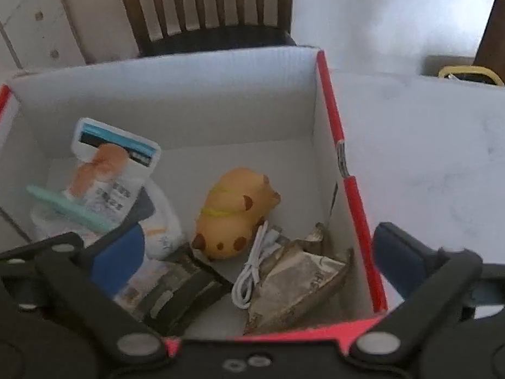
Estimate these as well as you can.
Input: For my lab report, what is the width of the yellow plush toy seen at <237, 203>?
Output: 45 millimetres.
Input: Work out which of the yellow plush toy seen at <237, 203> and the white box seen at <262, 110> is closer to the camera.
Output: The yellow plush toy.
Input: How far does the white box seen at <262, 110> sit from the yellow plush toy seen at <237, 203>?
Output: 98 millimetres.
